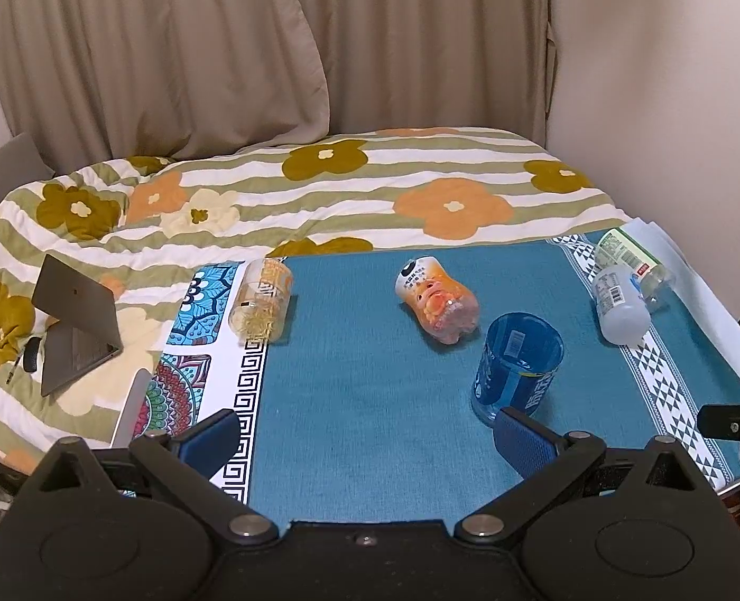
<question>please estimate depth for point [74, 124]
Options: 1846 mm | 719 mm | 1152 mm</question>
<answer>1152 mm</answer>
<question>does point [564, 468] sit closer to the lens than point [271, 169] does
Options: Yes | No</question>
<answer>Yes</answer>
<question>What's the depth of point [338, 347] in this frame?
Options: 224 mm | 409 mm</question>
<answer>409 mm</answer>
<question>Range to point [308, 267]?
Options: 328 mm | 511 mm</question>
<answer>511 mm</answer>
<question>Give me the range from the camera to point [326, 420].
Options: 346 mm | 562 mm</question>
<answer>346 mm</answer>
<question>Point [385, 429] — depth?
Options: 204 mm | 554 mm | 336 mm</question>
<answer>336 mm</answer>
<question>I want to know how far point [564, 468] is from point [385, 429].
Options: 958 mm | 273 mm | 631 mm | 415 mm</question>
<answer>273 mm</answer>
